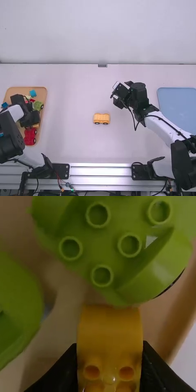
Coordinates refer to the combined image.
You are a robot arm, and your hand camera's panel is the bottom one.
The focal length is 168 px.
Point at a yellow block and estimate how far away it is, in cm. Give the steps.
Pixel: (109, 325)
Opposite edges: (76, 348), (142, 348)
Span in the image = 142 - 76 = 66 px
Actual span: about 3.1 cm
Distance = focal length * actual span / span in the image = 168 * 3.1 / 66 = 7.9 cm
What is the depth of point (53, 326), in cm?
10.0
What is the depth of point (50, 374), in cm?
6.1
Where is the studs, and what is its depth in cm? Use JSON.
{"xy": [127, 373], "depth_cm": 7.8}
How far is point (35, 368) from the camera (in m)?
0.11
